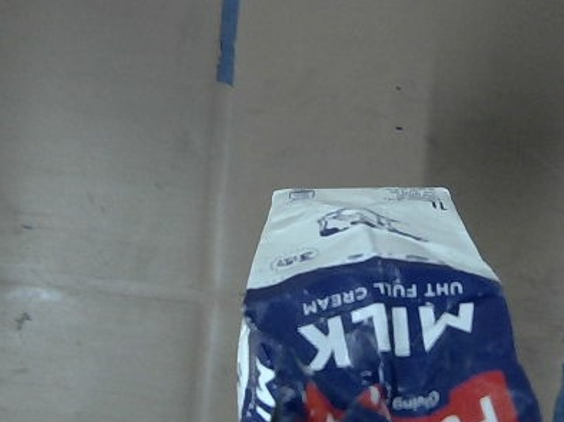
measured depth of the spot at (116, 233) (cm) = 42.3
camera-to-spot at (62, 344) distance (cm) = 43.9
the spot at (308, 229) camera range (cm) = 20.4
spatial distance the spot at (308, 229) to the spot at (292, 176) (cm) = 20.5
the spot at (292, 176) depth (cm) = 40.7
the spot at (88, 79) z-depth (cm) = 40.8
